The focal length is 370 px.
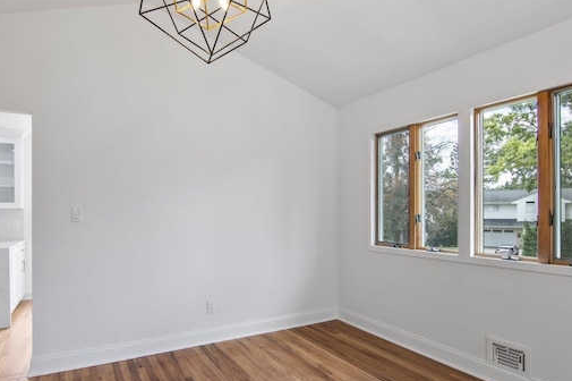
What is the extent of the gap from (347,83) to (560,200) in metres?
2.21

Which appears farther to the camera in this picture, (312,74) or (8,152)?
(8,152)

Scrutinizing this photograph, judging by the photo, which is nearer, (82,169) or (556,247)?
(556,247)

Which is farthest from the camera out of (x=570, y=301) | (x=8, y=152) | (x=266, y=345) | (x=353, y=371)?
(x=8, y=152)

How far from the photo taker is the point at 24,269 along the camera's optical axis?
5101 millimetres

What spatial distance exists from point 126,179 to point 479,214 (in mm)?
3067

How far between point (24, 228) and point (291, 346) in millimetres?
4241

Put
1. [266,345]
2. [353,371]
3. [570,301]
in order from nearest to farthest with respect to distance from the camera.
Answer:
[570,301] → [353,371] → [266,345]

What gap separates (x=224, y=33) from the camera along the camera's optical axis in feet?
12.2

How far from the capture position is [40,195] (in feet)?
9.71

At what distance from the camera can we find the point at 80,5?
124 inches

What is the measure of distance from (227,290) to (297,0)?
273 cm

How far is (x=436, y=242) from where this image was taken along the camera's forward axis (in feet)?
11.2

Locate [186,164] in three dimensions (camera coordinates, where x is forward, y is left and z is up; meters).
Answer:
(3.56, 0.97, 0.24)

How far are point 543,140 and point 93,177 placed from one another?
3.53m

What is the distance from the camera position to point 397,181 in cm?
389

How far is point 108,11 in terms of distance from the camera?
3284 millimetres

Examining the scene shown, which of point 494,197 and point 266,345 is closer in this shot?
point 494,197

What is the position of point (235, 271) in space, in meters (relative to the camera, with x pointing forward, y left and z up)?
(3.77, 0.53, -0.85)

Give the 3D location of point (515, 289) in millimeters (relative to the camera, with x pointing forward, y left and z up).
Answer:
(2685, -1683, -730)

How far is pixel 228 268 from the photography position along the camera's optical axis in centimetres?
373

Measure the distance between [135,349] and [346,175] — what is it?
2892 millimetres

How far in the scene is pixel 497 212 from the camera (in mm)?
2942
